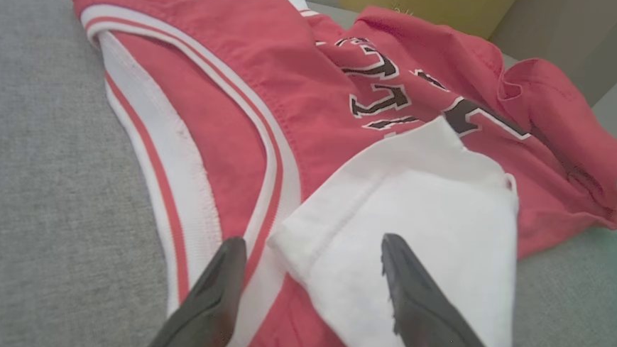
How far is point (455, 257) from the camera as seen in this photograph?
115mm

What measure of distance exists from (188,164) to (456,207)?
104mm

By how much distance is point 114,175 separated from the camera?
12.7 cm

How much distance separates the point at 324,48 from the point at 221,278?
0.149m

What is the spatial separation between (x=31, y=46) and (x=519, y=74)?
308mm

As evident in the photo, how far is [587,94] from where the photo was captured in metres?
0.746

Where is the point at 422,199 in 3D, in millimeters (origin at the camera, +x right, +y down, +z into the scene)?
(44, 10, 133)

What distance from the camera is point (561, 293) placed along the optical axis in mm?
177

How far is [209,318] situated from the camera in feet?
0.238

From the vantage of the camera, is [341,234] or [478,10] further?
[478,10]

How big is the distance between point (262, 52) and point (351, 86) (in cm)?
5.5

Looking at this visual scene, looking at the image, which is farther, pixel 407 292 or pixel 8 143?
pixel 8 143

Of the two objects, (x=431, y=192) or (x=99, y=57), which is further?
(x=99, y=57)

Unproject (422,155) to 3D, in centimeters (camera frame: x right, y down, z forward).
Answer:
(4.8, -0.7, 14.6)

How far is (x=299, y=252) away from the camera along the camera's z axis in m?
0.110

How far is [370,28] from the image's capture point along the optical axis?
26.5cm

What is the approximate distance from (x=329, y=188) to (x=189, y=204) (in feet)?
0.165

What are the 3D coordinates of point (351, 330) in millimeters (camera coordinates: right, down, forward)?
(13, 47, 99)

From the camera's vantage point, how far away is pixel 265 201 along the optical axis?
4.87 inches

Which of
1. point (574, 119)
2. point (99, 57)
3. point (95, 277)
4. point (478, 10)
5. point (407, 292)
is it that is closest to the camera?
point (407, 292)

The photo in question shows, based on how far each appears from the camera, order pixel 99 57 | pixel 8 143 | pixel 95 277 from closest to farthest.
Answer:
pixel 95 277 < pixel 8 143 < pixel 99 57

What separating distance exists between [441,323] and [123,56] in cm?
15.1

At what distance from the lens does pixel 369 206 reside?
128mm
